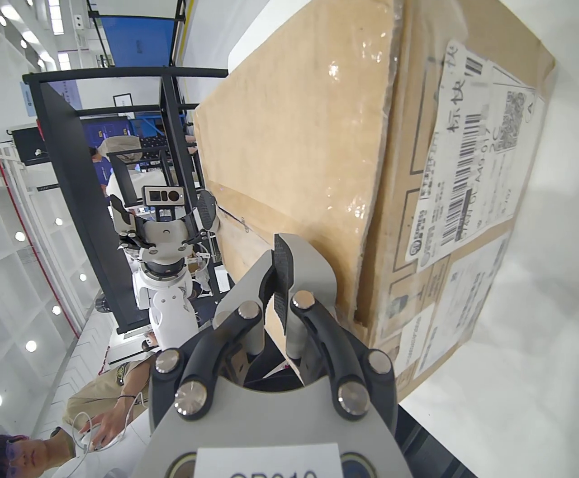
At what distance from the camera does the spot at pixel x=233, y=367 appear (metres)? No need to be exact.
That's 0.07 m.

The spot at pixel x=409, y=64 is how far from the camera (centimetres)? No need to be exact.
Around 6 cm.

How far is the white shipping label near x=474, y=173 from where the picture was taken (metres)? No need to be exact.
0.10 m, roughly.

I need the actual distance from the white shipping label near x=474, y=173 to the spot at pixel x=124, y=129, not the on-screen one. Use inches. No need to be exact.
Approximately 148 in.

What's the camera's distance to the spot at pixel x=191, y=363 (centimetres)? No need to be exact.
Roughly 6 cm from the viewpoint.

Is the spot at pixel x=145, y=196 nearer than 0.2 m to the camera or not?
no

